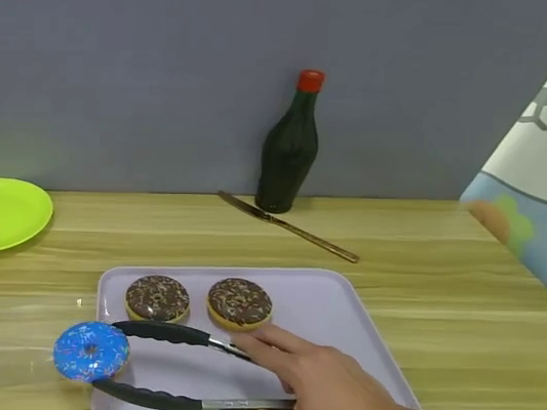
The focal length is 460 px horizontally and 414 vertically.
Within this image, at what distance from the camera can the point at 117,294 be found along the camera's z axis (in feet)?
1.654

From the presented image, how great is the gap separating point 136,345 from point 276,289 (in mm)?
180

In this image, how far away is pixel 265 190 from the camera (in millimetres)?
705

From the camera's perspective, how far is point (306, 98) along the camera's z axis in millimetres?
627

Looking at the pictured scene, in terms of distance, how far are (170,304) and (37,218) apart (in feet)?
0.753

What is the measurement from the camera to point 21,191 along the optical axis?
0.556m

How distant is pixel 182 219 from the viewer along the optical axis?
0.652 metres

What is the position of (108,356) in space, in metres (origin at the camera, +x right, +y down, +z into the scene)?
(-0.141, 0.149, 0.390)

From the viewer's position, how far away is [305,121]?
64.6cm

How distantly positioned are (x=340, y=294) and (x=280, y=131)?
0.245 metres

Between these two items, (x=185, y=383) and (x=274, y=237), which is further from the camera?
(x=274, y=237)

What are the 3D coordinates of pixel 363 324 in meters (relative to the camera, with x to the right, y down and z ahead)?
(0.092, 0.144, 0.557)

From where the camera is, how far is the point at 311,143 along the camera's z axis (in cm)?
66.6

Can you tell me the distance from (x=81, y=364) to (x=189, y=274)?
0.205 metres

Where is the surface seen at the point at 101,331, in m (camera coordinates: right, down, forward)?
(-0.154, 0.131, 0.407)

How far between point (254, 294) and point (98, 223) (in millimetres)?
240

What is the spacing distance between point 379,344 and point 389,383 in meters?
0.045

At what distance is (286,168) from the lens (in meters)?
0.680

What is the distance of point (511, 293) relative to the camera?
670 millimetres
